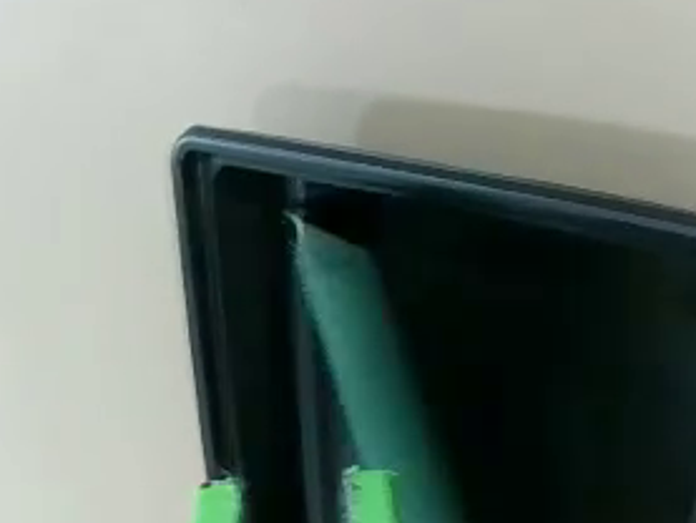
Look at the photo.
So which is further, the spot at (468, 262) or the tray at (491, 194)? Answer: the spot at (468, 262)
At what distance from the camera does the spot at (639, 109) appear? Report lengths in centimetres. Answer: 16.9 cm
What's the camera depth reading for the spot at (385, 124)? Report lengths in centimetres. Answer: 20.8 cm
I want the one farther from the camera, the spot at (360, 240) or the spot at (290, 489). Answer: the spot at (290, 489)
For this image, determine the depth of the spot at (239, 225). Report lengths in centimetres. Answer: 21.9 cm
how far away is the tray at (491, 194) from the spot at (239, 225)
Report lengths in centimetres. Answer: 7.7 cm
